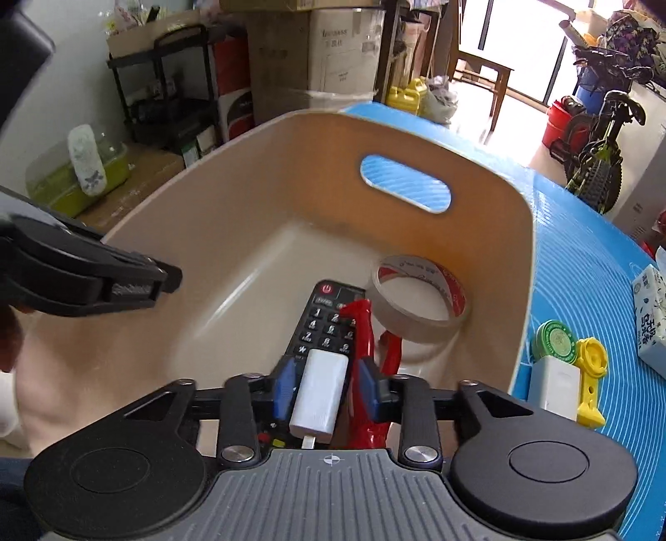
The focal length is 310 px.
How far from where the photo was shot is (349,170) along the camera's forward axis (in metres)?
0.253

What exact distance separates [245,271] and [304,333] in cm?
8.3

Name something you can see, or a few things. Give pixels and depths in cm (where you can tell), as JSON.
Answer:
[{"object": "beige bin", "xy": [208, 217], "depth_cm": 20.2}, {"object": "tissue pack", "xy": [649, 316]}, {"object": "black remote", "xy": [325, 321], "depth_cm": 22.7}, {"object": "white plug adapter", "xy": [319, 395], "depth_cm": 15.5}, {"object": "tape roll", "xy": [421, 296], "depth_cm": 26.4}, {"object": "green round lid", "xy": [556, 341], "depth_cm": 22.4}]

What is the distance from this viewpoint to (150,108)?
29.36 inches

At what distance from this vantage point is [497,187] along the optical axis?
191 millimetres

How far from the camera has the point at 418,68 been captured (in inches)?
53.59

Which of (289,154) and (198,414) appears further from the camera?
(289,154)

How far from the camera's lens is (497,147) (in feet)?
4.521

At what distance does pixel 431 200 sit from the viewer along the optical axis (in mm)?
344

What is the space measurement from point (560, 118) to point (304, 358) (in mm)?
2066

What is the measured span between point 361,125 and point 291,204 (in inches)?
3.91

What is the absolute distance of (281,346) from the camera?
23.2cm

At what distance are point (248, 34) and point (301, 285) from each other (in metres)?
0.882

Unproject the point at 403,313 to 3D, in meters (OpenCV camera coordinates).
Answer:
(0.049, 0.014, 0.207)

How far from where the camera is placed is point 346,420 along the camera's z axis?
172 mm

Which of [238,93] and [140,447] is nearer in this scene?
[140,447]

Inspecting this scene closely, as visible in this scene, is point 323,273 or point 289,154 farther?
point 323,273

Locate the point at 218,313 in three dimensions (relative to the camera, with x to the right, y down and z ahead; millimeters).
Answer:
(-92, 17, 242)
